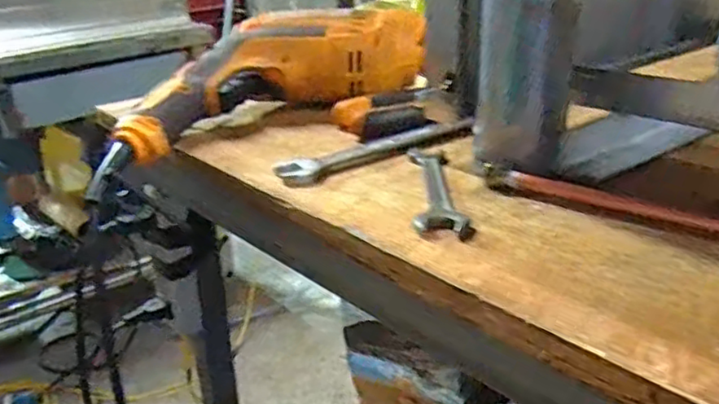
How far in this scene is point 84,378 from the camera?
4.701 feet

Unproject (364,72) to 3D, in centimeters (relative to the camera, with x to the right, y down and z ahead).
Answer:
(0.3, -10.1, 51.8)

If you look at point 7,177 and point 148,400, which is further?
point 7,177

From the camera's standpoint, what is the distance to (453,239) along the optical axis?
315mm

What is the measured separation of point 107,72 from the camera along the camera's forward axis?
141.5 cm

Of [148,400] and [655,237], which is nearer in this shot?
[655,237]

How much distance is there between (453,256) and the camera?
300 millimetres

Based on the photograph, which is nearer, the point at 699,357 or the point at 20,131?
the point at 699,357

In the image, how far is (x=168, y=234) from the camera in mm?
578

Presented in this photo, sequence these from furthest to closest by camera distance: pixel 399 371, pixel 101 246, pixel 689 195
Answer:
pixel 101 246 > pixel 399 371 > pixel 689 195

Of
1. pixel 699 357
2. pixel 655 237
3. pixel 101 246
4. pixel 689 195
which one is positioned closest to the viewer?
pixel 699 357

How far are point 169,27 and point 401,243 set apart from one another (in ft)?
4.29

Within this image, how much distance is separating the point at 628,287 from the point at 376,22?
32.2cm

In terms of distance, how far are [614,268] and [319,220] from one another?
5.73 inches

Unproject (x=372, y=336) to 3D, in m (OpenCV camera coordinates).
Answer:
(0.024, 0.257, 1.239)

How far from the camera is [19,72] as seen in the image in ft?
4.19

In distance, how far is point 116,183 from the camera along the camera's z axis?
1.401 feet

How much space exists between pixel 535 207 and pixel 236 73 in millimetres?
266

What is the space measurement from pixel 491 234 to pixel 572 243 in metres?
0.04

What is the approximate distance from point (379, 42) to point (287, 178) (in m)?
0.17

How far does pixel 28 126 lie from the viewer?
4.574 feet

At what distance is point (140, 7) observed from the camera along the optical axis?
5.069 ft

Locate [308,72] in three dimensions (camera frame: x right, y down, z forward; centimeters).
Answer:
(-4.1, -10.2, 51.9)
